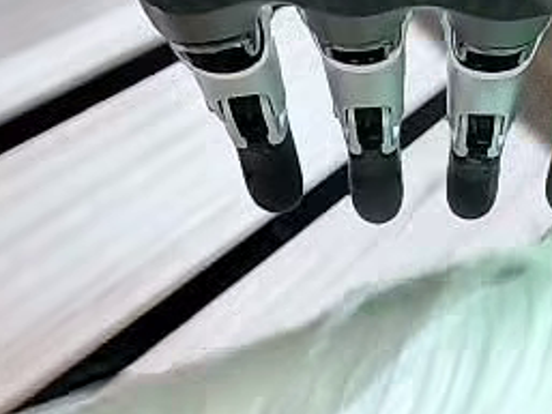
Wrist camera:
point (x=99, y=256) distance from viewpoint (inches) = 9.8
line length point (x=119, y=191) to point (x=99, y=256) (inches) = 1.0
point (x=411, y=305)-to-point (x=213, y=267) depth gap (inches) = 3.3
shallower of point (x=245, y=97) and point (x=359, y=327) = point (x=245, y=97)
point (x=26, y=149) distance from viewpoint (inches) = 10.4
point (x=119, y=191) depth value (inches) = 10.3
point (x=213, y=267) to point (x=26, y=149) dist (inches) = 2.8
